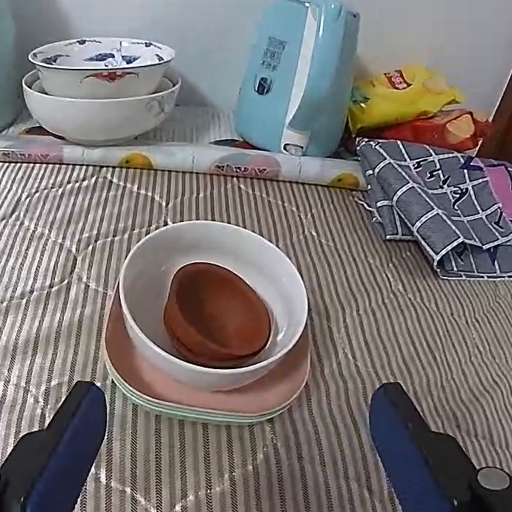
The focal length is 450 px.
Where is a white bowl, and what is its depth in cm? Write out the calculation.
Location: (149, 266)
Edges: (131, 250), (286, 353)
Size in pixels = sqrt((286 - 131)^2 + (353 - 250)^2) = 186 px
Actual size: about 12.0 cm
Distance = focal length * actual size / size in pixels = 450 * 12.0 / 186 = 29.0 cm
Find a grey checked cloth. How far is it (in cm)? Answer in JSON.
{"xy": [479, 223], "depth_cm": 49.1}
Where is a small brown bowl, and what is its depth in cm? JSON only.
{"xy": [214, 319], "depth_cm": 29.4}
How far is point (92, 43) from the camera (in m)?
0.533
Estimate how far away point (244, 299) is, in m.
0.306
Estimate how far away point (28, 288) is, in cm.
34.8
